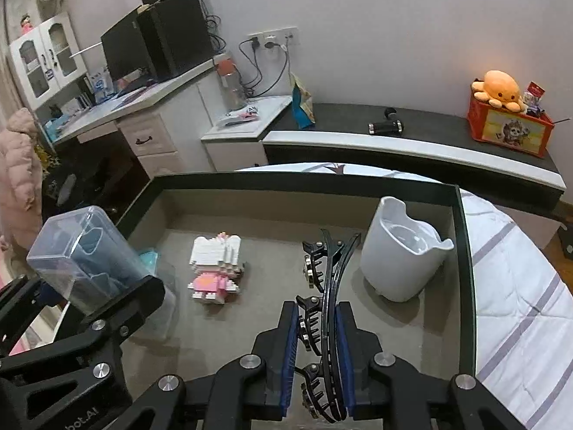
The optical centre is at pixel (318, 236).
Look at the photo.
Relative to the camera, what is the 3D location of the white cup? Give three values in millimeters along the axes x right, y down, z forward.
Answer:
(50, 4, 150)
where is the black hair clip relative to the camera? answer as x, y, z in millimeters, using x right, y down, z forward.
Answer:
(5, 23, 121)
